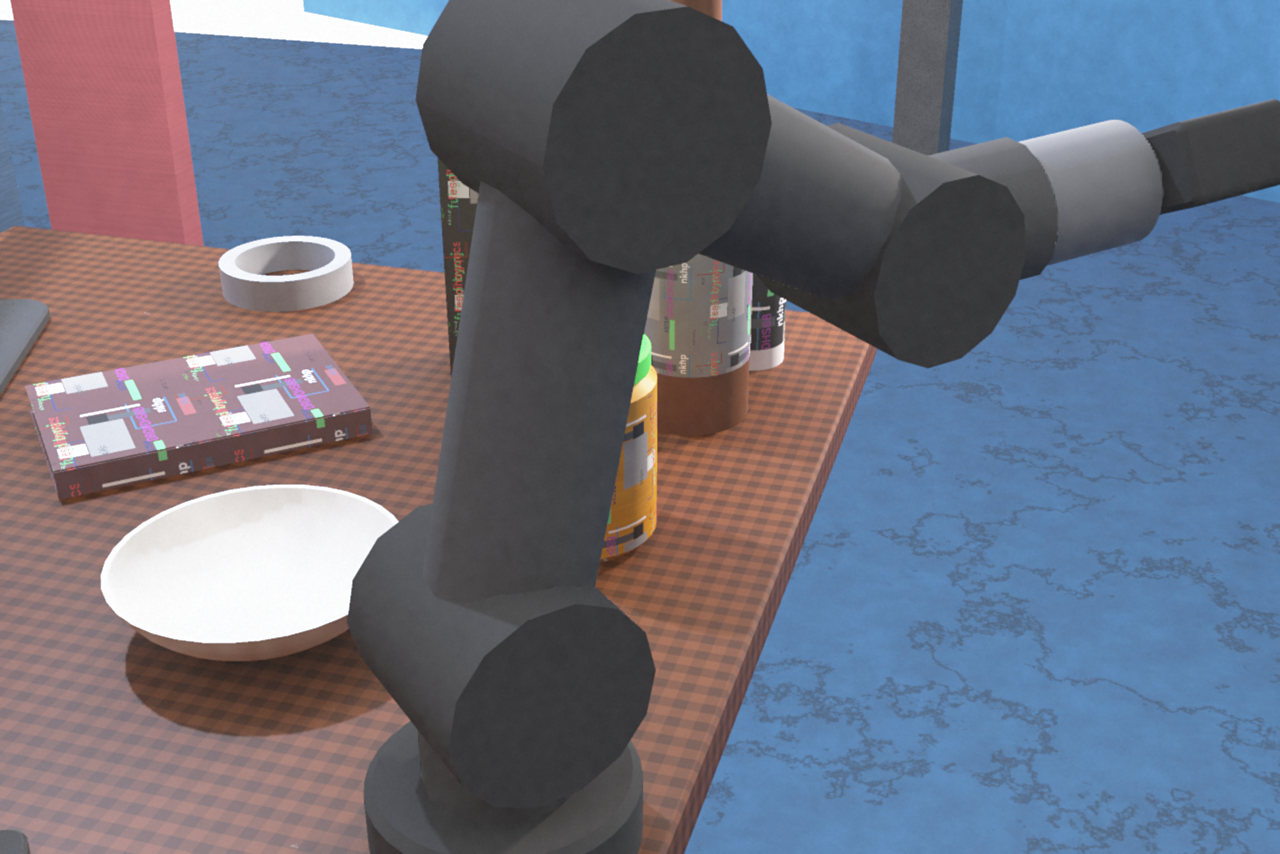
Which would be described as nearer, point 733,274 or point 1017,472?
point 733,274

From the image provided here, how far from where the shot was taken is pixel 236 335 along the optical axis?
1.102m

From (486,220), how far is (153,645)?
0.353 meters

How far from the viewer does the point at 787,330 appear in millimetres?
1110

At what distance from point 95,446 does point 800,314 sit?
1.659 feet

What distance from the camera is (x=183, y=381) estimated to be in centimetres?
98.9

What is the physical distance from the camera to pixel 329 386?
98.2 cm

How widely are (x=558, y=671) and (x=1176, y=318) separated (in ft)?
10.379

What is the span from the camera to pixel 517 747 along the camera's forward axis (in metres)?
0.555

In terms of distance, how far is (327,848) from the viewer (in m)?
0.629

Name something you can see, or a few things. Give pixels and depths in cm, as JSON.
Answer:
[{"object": "book", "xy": [193, 414], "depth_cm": 94.6}]

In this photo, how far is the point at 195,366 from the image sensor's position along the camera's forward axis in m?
1.010

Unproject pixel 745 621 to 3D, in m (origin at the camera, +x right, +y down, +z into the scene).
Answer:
(0.053, 0.098, 0.777)

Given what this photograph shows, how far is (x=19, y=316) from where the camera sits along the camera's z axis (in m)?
1.108

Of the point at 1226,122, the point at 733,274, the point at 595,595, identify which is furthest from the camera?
the point at 733,274

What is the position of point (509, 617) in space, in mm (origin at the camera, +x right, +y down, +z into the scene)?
(-46, 67, 539)

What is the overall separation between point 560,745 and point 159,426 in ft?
1.525

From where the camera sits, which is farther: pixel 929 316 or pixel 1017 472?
pixel 1017 472
